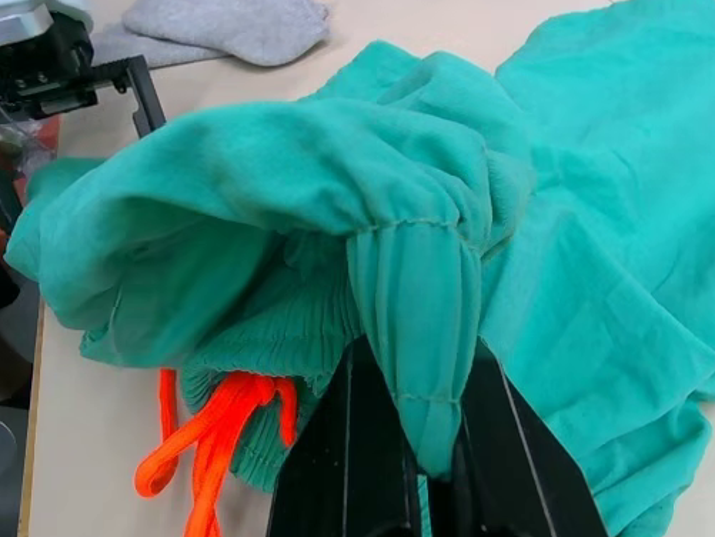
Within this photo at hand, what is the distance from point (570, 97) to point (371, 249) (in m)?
0.208

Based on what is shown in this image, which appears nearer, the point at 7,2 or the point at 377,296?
the point at 377,296

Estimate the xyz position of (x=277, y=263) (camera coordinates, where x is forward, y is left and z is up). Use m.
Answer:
(0.117, 0.017, 0.001)

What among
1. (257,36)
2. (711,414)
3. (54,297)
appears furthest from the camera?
(257,36)

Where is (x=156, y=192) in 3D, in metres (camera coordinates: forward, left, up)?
(0.080, 0.029, 0.011)

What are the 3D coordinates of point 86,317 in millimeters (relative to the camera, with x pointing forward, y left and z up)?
(120, 58, -11)

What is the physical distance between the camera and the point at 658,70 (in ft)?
0.835

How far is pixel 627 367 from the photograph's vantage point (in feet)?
0.535

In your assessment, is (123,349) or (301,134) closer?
(301,134)

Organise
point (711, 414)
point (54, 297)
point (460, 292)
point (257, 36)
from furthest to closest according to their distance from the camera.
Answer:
point (257, 36)
point (711, 414)
point (54, 297)
point (460, 292)

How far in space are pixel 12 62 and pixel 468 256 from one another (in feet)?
0.808

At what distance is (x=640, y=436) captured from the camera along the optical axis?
163mm

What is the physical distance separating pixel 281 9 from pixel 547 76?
223mm

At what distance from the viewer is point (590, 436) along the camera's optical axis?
0.157 m

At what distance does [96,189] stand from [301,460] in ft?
0.182

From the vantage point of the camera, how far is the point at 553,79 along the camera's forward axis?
257 mm

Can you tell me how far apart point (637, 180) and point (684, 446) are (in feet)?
0.311

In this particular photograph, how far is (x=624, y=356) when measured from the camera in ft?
0.536

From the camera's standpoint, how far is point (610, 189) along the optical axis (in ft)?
0.640

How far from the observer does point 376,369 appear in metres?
0.070

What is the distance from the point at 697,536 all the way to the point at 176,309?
161mm

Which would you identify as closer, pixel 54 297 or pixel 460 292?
pixel 460 292

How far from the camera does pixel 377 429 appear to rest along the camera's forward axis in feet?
0.203
